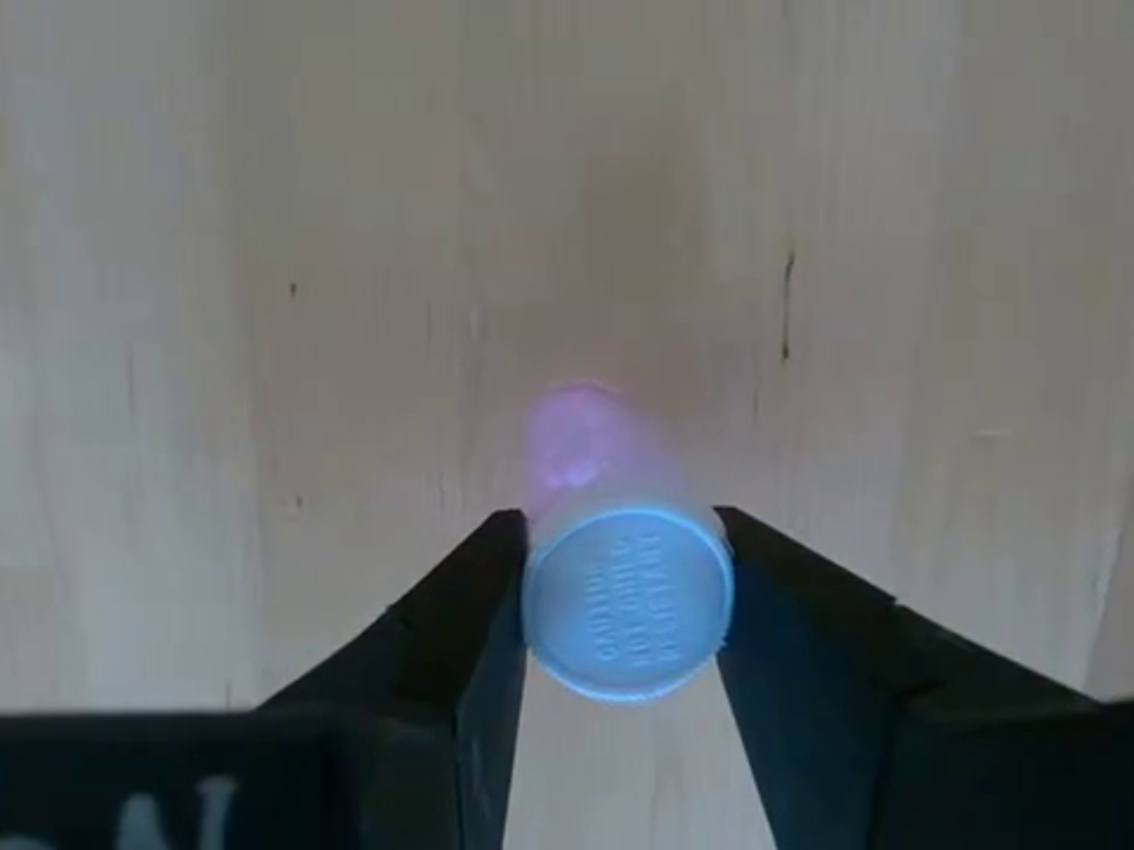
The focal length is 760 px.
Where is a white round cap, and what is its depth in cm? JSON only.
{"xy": [627, 600], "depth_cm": 8.9}
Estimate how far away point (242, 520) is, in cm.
17.8
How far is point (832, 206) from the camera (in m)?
0.151
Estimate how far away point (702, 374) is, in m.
0.161
